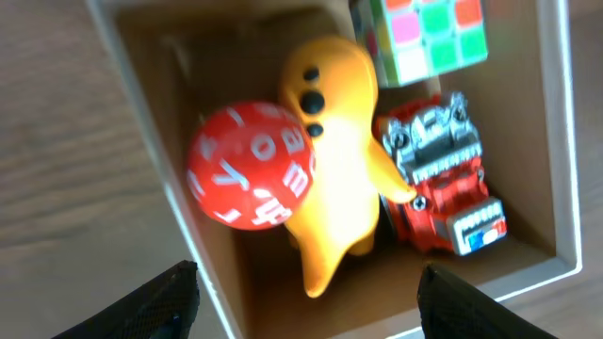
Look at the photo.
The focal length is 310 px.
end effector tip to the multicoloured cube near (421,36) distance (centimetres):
14.3
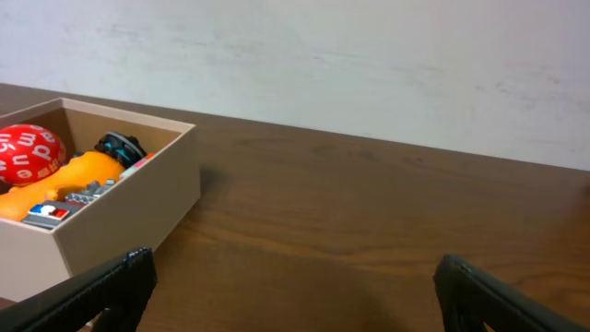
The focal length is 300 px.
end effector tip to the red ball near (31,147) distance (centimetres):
32.0
